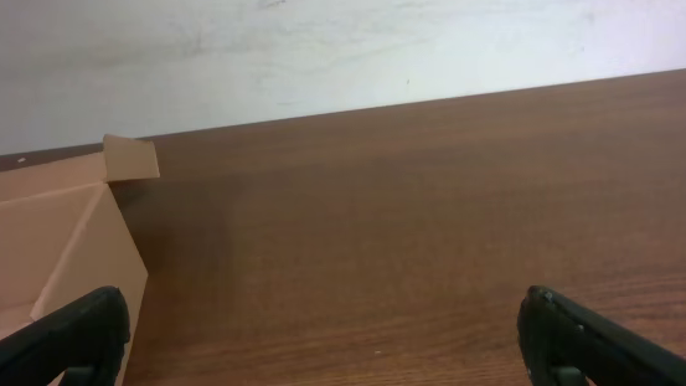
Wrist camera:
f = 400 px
[INFO] the tan cardboard box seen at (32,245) observed depth (centimetres): 32.0
[INFO] lateral correction for the tan cardboard box: left
